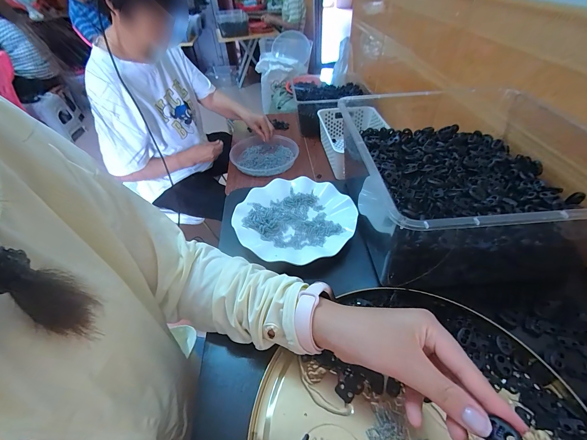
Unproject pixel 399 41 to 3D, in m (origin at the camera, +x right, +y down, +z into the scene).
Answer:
(0.369, -0.618, 0.948)

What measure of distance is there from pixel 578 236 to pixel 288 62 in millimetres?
1623

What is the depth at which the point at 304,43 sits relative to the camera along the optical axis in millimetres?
1705

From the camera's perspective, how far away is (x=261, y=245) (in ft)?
1.310

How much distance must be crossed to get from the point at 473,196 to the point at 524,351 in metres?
0.177

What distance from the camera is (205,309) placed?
11.57 inches

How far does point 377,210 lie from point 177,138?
0.820m

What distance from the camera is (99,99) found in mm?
794

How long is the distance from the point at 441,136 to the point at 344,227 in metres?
0.241

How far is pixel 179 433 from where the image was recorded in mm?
288

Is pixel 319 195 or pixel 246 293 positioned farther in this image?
pixel 319 195

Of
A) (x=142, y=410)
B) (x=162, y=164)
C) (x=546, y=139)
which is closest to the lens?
(x=142, y=410)

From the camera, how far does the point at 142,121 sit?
2.721ft

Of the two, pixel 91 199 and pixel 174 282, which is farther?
pixel 174 282

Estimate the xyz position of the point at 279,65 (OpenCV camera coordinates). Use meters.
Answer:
(-0.081, -0.896, 1.583)

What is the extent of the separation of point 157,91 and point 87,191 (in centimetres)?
82.3

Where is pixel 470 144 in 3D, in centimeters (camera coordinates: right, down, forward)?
(30.0, -12.9, 46.4)

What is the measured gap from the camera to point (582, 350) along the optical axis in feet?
0.955

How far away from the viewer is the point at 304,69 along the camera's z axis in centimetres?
184.4

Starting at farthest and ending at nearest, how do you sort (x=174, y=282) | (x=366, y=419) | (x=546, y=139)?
(x=546, y=139)
(x=174, y=282)
(x=366, y=419)

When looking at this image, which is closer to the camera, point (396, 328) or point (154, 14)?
point (396, 328)

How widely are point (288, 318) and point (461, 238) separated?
0.201 meters

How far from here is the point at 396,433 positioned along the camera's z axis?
24.5 centimetres
